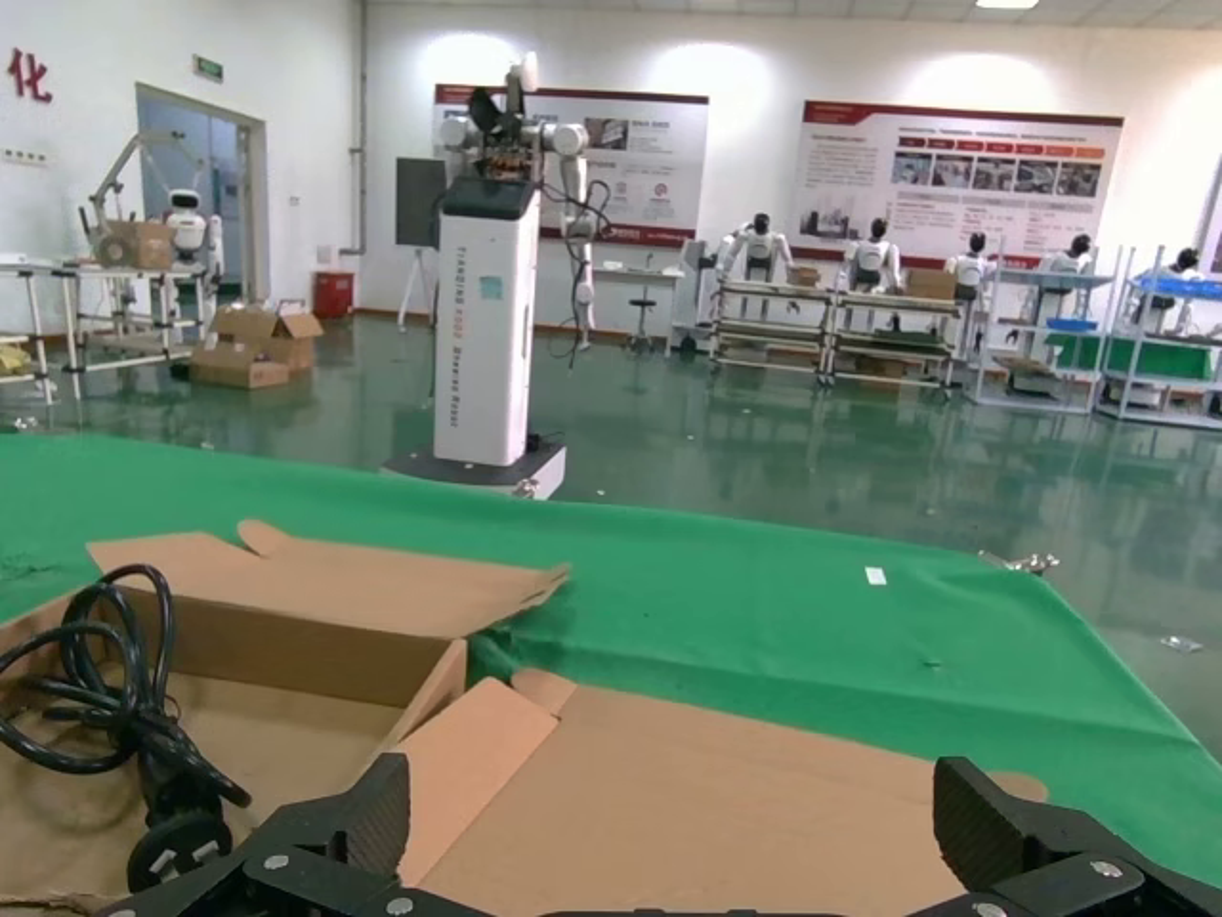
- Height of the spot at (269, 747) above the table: 0.0 centimetres.
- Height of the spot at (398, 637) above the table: 4.2 centimetres.
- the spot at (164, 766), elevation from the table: 3.0 centimetres.
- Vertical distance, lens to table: 27.2 centimetres.
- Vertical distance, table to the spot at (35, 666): 1.9 centimetres.
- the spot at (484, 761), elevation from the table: 2.4 centimetres.
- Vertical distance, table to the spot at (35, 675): 1.6 centimetres.
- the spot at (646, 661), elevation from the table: 0.0 centimetres.
